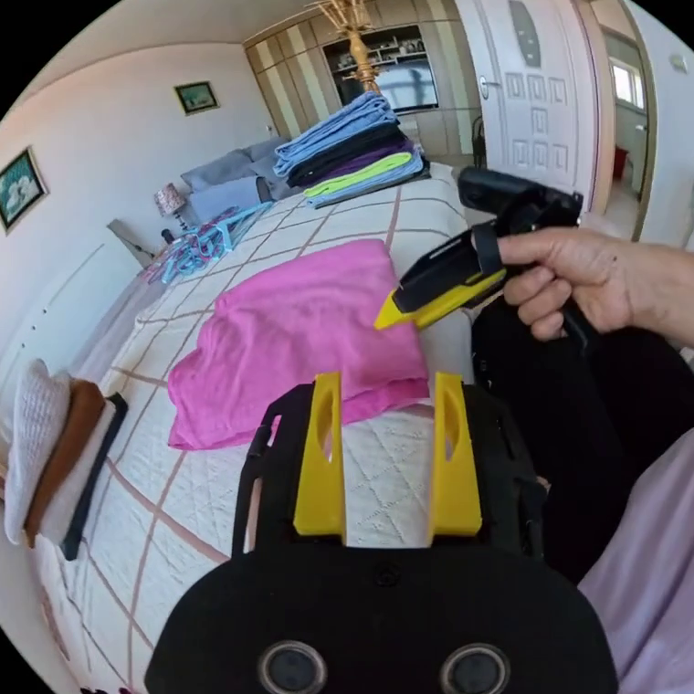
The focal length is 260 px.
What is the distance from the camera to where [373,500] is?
0.194 m

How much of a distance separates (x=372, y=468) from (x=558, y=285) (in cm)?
21.4

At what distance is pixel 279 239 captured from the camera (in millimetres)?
710

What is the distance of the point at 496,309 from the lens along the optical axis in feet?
1.034

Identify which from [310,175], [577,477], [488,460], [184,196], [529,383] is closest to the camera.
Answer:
[488,460]

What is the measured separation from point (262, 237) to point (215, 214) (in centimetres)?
180.4

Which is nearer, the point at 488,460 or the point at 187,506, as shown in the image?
the point at 488,460

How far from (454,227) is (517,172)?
80.08 inches

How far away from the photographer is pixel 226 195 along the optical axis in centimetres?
190.7

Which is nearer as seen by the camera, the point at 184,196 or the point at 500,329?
the point at 500,329

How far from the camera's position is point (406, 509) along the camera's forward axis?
0.182m

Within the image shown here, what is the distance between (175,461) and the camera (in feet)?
0.960

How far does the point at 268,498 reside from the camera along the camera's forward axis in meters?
0.067

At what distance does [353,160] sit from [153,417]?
0.856 metres

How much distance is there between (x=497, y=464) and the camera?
0.220ft

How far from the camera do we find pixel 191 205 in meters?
2.062

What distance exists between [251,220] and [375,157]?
618 millimetres

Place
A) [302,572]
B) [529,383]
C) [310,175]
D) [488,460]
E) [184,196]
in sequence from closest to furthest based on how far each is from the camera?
[302,572], [488,460], [529,383], [310,175], [184,196]

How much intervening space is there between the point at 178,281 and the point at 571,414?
1.192m

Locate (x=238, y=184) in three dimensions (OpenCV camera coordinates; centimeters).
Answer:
(-91.0, -134.3, 182.0)

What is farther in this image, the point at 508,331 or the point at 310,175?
the point at 310,175

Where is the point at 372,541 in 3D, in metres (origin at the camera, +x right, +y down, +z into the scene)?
(0.017, 0.158, 0.171)

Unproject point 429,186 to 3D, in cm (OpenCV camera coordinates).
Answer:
(23.2, -48.9, 67.1)
